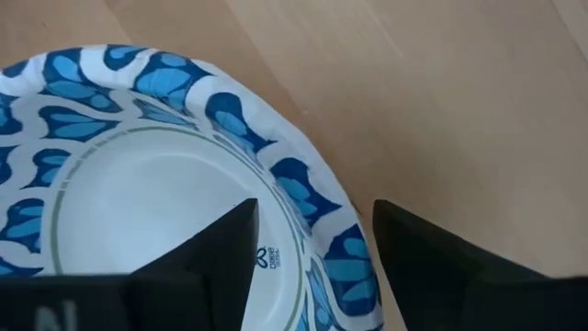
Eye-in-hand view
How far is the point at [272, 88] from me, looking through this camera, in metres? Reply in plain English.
Roughly 0.123 m from the viewpoint.
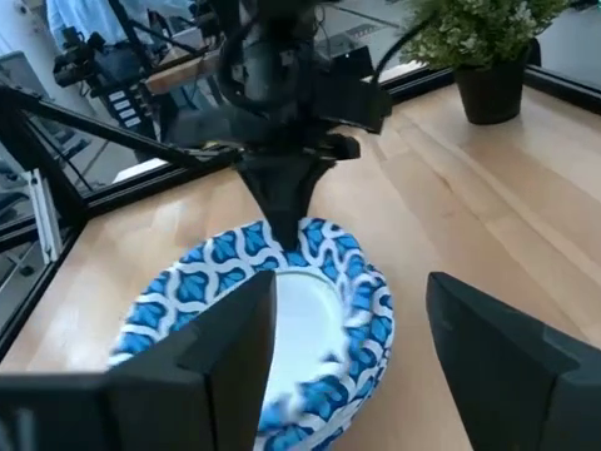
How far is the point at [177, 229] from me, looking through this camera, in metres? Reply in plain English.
Roughly 0.564 m from the viewpoint.
